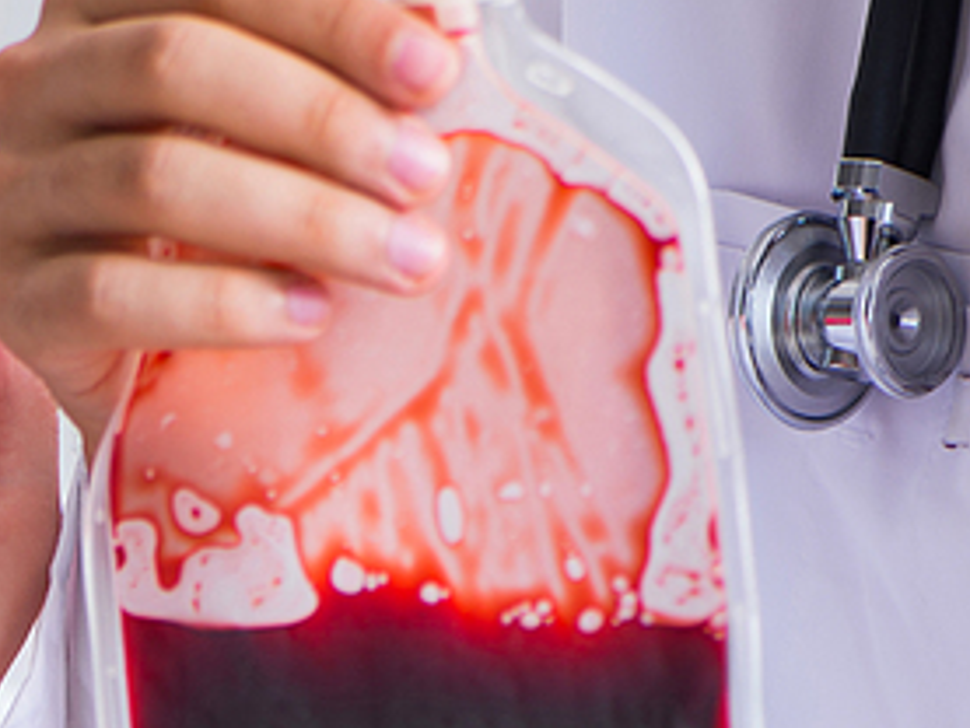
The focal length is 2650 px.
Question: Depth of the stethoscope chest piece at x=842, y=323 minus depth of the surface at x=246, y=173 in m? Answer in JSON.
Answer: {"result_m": 0.088}

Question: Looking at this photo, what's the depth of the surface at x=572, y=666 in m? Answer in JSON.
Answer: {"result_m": 0.392}

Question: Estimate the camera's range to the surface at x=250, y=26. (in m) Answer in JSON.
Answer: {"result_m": 0.393}

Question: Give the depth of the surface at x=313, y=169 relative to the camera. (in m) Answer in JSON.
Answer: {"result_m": 0.386}

